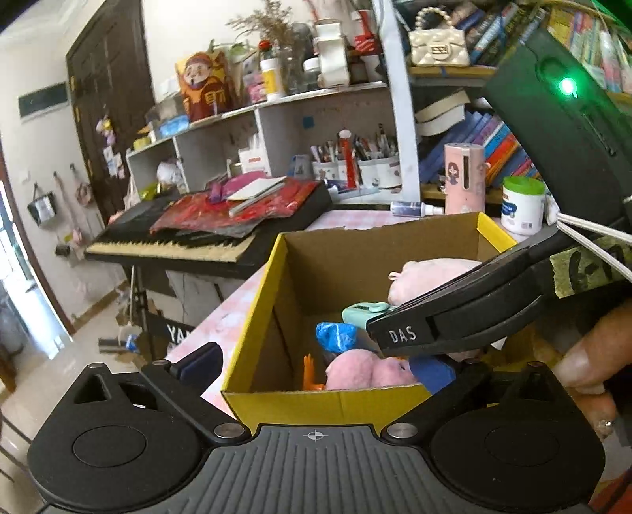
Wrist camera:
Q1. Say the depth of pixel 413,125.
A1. about 542 mm

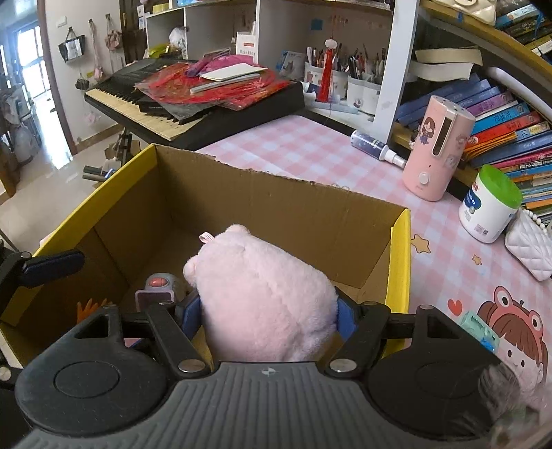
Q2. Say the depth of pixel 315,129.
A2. about 515 mm

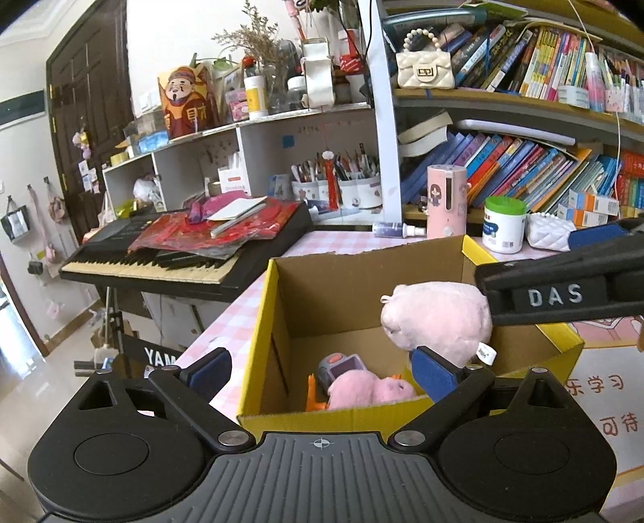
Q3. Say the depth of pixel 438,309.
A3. about 236 mm

